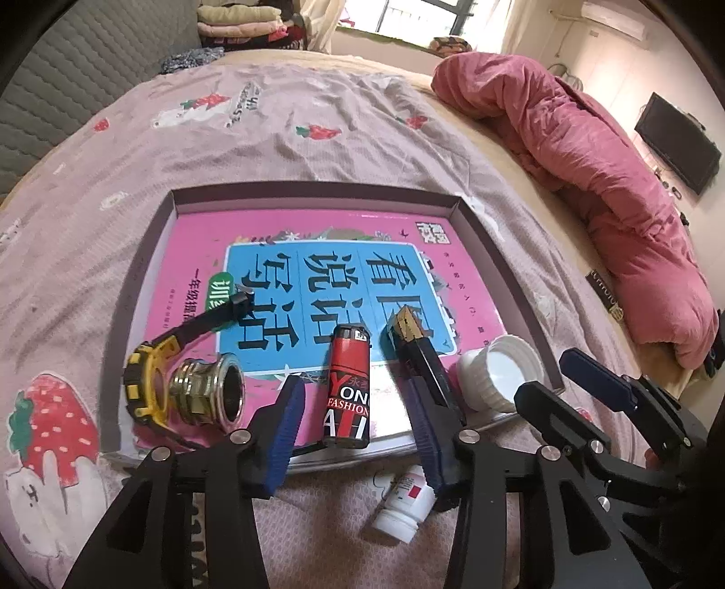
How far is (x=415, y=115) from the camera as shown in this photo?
0.477 metres

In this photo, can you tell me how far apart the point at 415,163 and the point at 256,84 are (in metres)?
0.442

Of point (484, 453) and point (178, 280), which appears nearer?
point (484, 453)

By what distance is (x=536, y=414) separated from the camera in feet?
0.336

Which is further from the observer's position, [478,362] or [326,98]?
[326,98]

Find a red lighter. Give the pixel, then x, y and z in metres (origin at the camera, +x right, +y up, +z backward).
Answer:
(349, 385), at (-0.004, -0.039, -0.143)

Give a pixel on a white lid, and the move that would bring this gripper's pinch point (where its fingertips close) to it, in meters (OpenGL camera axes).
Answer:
(503, 372), offset (0.098, -0.007, -0.037)

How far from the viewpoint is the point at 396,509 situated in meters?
0.124

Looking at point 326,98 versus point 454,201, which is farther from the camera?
point 326,98

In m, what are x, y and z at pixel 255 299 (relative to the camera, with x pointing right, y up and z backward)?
(-0.072, 0.008, -0.188)

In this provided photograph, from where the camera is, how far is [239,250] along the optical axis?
21.0 cm

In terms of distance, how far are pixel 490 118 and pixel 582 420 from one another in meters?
0.970

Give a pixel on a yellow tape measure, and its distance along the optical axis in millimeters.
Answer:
(145, 381), 104 millimeters

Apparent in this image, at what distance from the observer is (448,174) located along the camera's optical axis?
391 mm

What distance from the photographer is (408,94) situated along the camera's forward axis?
20.39 inches

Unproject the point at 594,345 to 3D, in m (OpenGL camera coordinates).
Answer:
(0.293, -0.042, -0.253)

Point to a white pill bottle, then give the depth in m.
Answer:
(403, 503), 0.126 m

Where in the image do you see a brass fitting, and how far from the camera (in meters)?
(209,390), 0.111 meters

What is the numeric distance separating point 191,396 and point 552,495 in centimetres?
14.3

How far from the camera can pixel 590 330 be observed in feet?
0.859

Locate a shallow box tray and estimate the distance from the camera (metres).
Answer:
[480, 227], 0.254 metres

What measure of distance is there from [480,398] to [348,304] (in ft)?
0.365

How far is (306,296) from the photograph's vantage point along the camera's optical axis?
7.75 inches
